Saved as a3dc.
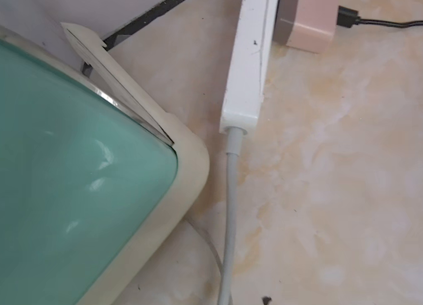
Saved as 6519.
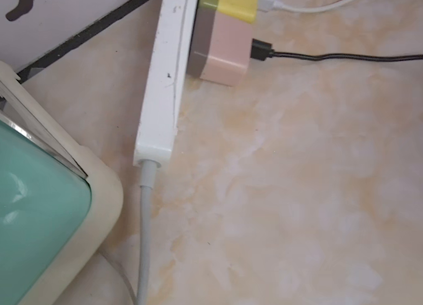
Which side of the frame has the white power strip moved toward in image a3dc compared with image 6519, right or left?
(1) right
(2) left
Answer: (1) right
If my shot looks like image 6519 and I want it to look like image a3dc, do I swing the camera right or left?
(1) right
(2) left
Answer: (2) left
